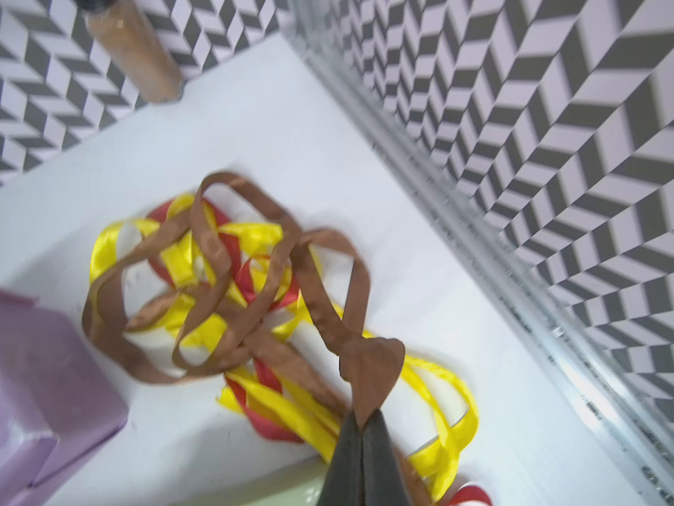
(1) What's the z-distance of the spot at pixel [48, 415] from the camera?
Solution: 19 cm
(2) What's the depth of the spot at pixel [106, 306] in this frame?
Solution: 26 cm
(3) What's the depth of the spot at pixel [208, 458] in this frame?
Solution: 23 cm
